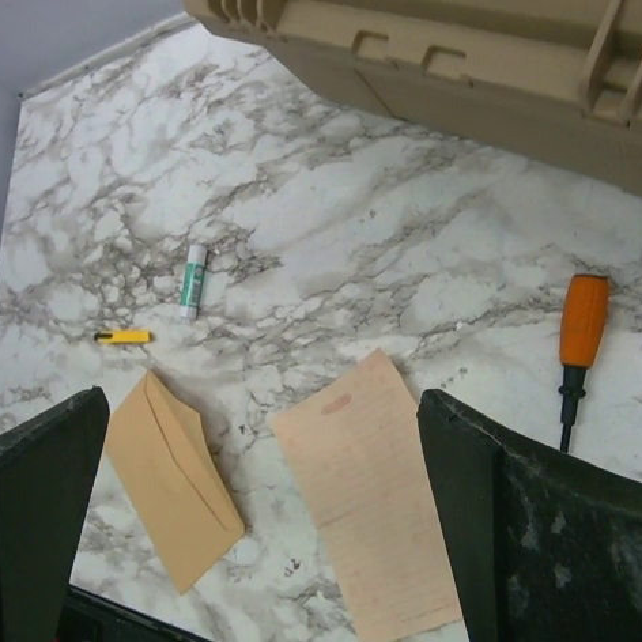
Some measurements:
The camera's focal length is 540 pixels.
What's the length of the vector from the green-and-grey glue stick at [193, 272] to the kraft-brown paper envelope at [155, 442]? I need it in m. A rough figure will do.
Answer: Straight line: 0.20 metres.
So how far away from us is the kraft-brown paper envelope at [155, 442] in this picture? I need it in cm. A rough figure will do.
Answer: The depth is 60 centimetres.
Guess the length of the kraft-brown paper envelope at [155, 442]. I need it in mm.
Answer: Maybe 216 millimetres.
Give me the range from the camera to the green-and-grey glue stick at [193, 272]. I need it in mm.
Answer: I'd say 587 millimetres.
